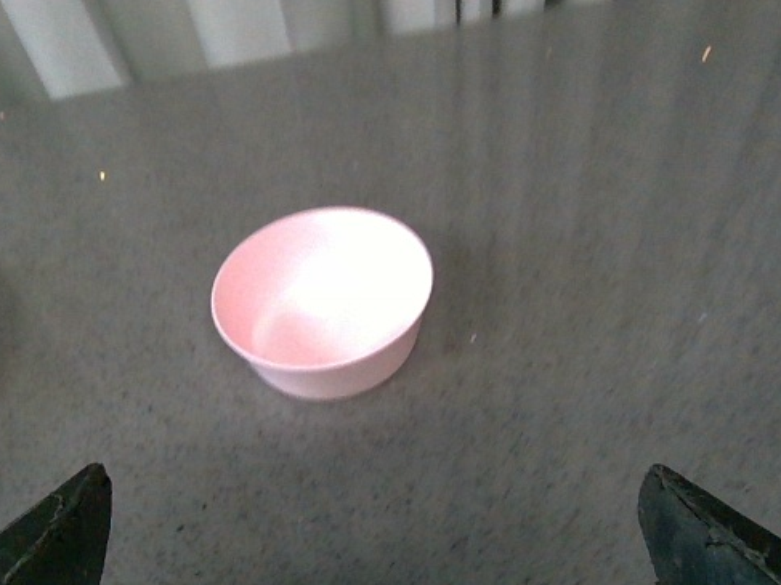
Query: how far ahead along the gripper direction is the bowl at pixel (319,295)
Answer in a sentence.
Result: Moving straight along its axis, the tool tip reaches the level of the bowl at pixel (319,295) after 28.6 centimeters.
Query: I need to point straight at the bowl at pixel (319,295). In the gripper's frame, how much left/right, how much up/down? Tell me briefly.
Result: The gripper should go 1.1 centimeters left and 10.8 centimeters down.
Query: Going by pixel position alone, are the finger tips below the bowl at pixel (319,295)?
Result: Yes.
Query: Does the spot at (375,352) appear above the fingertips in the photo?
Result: Yes.
